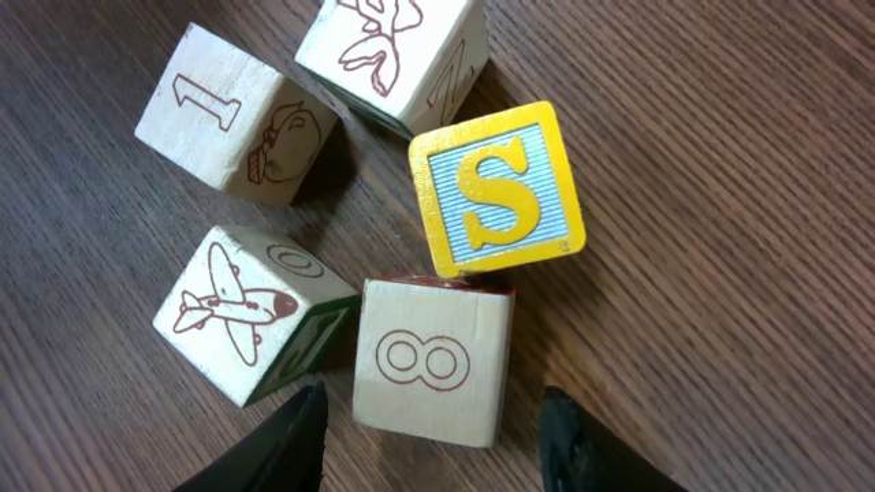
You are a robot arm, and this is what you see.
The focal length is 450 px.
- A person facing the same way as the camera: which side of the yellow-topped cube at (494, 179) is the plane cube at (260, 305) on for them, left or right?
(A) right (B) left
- (B) left
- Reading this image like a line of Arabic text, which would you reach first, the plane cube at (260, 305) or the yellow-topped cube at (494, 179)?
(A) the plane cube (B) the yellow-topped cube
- (B) the yellow-topped cube
